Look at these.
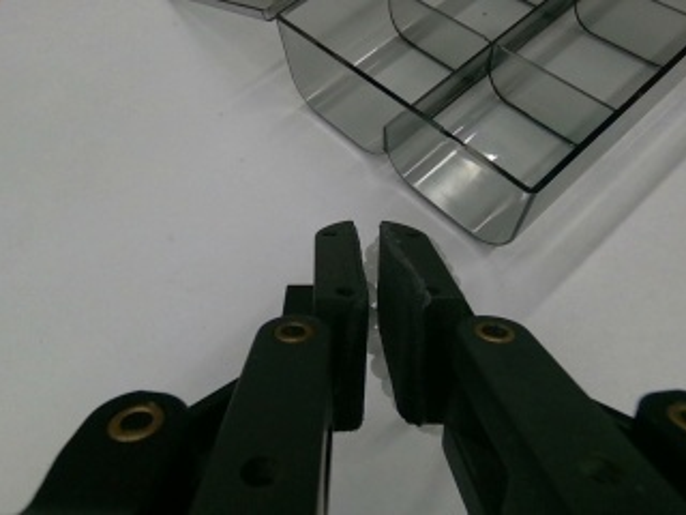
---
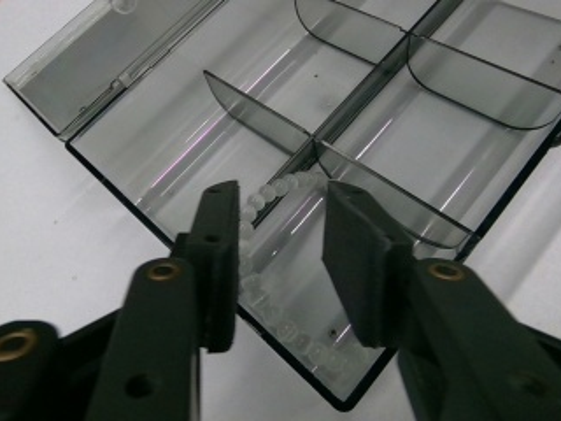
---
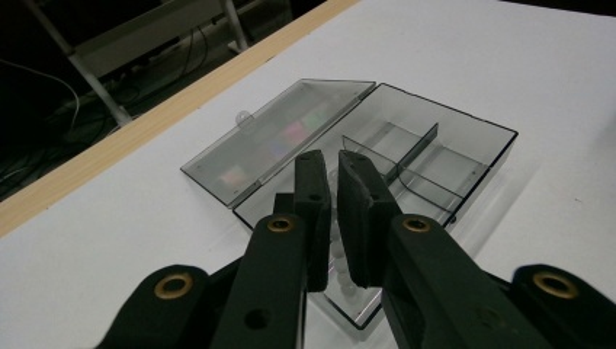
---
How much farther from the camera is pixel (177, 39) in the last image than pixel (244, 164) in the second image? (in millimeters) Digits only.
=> 1724
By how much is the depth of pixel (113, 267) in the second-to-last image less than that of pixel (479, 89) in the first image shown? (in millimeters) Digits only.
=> 51
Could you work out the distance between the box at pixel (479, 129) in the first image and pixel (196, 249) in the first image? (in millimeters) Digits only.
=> 129
